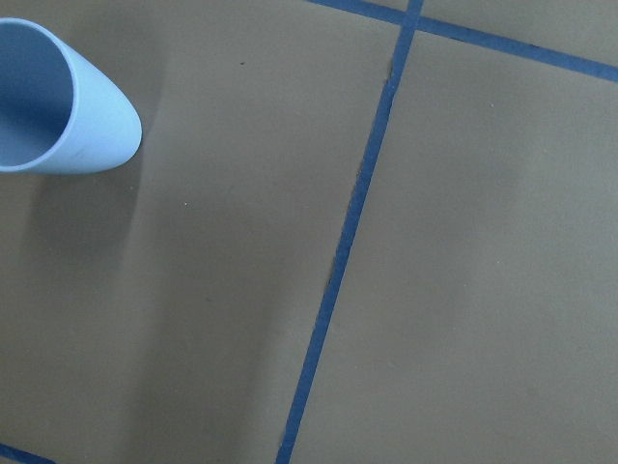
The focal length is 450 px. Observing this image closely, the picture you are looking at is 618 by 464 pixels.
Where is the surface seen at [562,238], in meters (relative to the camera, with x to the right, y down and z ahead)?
(0.179, 0.006, 0.317)

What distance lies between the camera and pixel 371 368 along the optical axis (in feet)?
1.075

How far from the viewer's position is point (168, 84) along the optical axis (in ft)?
1.081

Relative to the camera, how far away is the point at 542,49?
313 millimetres

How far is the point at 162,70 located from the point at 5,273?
19.6cm

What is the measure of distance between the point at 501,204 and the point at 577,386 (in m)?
0.142

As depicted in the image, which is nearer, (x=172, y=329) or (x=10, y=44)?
(x=10, y=44)

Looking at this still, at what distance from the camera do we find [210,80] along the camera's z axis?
1.075 ft

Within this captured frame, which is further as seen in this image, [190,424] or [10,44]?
[190,424]

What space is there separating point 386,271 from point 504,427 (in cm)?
14.2

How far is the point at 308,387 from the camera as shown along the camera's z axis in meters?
0.331

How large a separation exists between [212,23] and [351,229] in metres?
0.181

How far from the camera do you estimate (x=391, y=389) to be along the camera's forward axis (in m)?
0.327

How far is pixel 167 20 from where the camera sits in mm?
328

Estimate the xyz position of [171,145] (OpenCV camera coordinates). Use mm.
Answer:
(-103, -63, 331)

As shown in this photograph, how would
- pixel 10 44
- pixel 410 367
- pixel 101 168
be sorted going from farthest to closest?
pixel 410 367, pixel 101 168, pixel 10 44

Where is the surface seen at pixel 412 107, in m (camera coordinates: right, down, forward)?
(0.073, -0.088, 0.320)

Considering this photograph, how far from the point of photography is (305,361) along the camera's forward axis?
13.02 inches

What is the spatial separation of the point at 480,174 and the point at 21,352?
1.213 feet

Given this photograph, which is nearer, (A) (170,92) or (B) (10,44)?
(B) (10,44)

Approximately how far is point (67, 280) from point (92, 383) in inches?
3.17

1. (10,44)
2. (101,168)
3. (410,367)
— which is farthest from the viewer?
(410,367)

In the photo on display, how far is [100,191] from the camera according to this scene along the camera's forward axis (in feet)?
1.100
